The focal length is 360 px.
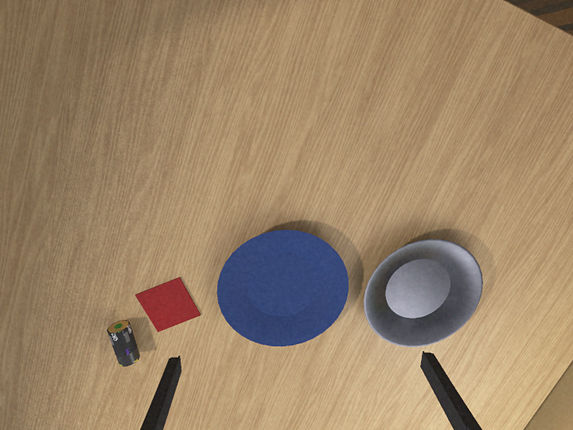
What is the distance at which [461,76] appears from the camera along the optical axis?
1.314 feet

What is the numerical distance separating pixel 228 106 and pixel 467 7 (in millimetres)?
269

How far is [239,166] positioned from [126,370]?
31.4 cm

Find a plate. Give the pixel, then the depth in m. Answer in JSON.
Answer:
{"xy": [282, 287], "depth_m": 0.459}

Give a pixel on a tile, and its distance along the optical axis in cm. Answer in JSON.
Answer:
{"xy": [168, 304], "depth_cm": 45.2}

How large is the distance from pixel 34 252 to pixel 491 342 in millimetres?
612

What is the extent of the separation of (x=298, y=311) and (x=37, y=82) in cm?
38.4

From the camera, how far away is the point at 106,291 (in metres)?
0.441

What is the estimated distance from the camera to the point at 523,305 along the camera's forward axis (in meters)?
0.511

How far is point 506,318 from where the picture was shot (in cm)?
51.5

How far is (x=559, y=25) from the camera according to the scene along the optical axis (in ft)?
2.187

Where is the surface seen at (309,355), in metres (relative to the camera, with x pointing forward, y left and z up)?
(0.502, -0.031, -0.194)

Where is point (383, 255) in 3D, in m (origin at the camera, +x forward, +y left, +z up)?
(0.463, -0.124, -0.051)

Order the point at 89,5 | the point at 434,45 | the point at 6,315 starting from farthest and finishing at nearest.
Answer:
the point at 6,315 > the point at 434,45 > the point at 89,5

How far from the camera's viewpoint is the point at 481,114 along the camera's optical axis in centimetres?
41.6

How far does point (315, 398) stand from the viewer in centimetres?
52.8

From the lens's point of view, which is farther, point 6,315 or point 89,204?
point 6,315

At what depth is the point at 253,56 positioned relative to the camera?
0.373 meters

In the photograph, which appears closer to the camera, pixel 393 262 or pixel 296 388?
pixel 393 262

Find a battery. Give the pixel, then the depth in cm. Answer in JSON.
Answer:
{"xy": [123, 343], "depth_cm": 43.8}
